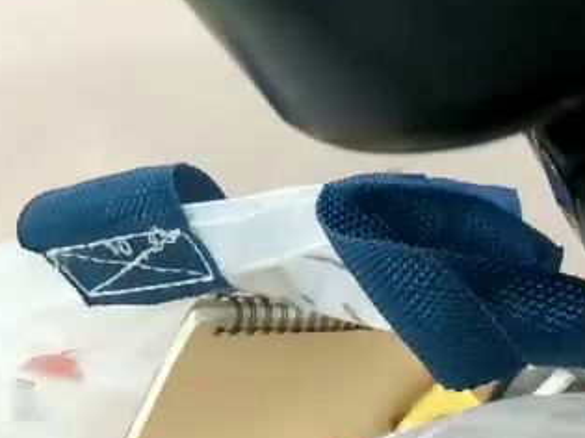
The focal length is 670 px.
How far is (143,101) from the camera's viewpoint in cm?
48.3

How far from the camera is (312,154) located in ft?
1.413

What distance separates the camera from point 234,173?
0.443 m

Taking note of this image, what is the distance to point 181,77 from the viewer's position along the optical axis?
1.575 ft

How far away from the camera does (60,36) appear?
0.531 m

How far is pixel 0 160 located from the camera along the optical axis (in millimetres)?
507

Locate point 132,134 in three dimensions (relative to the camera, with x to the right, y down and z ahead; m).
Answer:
(-0.115, -0.062, 0.476)

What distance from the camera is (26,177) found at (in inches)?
19.41

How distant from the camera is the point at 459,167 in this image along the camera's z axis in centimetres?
40.1

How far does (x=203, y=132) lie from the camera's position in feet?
1.507
